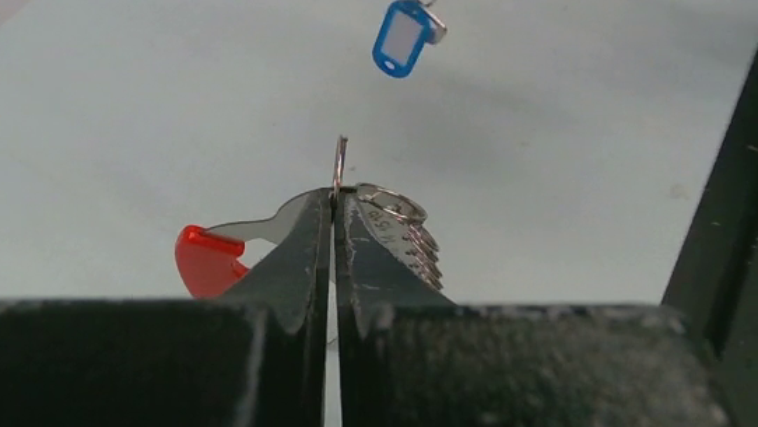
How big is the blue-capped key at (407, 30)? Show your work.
Actual size ≈ 3.4 cm
Opposite edges: (376, 65), (427, 9)
Size in pixels = √((427 - 376)² + (65 - 9)²) = 76 px
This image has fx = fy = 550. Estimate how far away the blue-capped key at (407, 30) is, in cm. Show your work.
Distance from the camera = focal length · actual size / size in pixels = 550 · 3.4 / 76 = 24.6 cm
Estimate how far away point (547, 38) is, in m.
0.52
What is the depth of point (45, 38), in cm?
60.9
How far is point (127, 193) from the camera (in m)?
0.49
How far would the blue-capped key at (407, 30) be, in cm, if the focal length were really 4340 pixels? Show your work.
Distance from the camera = focal length · actual size / size in pixels = 4340 · 3.4 / 76 = 194.2 cm
